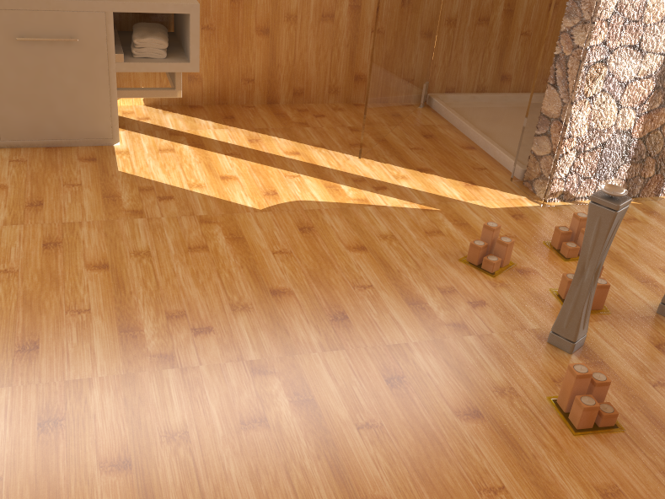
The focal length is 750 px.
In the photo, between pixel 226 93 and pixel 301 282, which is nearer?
pixel 301 282

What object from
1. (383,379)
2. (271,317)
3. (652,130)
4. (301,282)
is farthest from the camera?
(652,130)

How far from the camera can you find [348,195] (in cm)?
286

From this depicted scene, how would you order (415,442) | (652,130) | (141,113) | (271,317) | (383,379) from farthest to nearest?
(141,113)
(652,130)
(271,317)
(383,379)
(415,442)

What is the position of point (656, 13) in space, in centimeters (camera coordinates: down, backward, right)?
(-83, -267, 113)

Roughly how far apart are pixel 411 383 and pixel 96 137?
181 cm

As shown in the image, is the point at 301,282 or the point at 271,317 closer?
the point at 271,317

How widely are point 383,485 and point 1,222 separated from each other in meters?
1.57

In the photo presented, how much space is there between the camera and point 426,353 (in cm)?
202

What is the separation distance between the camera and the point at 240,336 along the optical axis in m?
2.00

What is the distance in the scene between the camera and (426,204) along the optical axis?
286cm

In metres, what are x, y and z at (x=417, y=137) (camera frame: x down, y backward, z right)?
(-0.52, -3.50, 0.39)

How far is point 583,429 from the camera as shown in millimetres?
1805

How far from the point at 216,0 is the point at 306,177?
1.03 meters

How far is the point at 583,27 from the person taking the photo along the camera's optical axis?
8.67 ft

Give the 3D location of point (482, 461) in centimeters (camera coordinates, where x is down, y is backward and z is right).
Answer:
(48, -168, 34)

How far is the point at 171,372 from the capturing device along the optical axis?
1.84 m

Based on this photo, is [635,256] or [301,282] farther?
[635,256]

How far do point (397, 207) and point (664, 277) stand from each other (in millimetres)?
947

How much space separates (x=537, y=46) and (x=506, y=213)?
61.4 inches

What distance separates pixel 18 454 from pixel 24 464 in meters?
0.03

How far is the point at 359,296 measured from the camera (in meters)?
2.24

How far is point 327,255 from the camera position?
2436 mm
